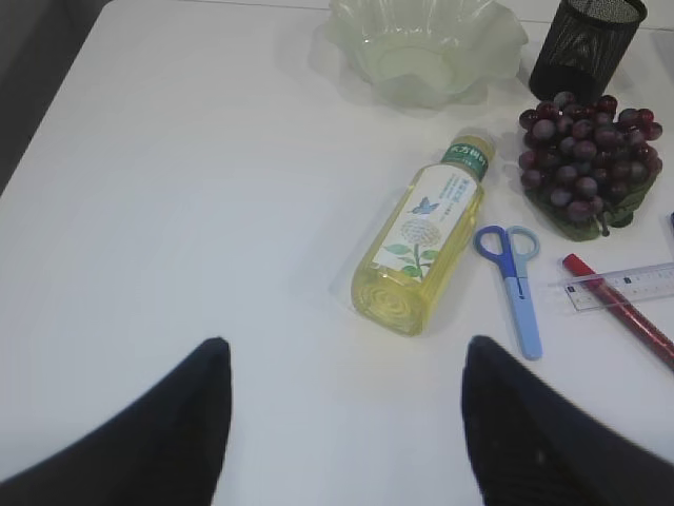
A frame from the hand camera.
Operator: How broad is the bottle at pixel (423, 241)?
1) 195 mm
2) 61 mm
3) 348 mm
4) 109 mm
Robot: 2
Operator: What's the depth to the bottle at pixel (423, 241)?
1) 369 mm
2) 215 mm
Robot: 1
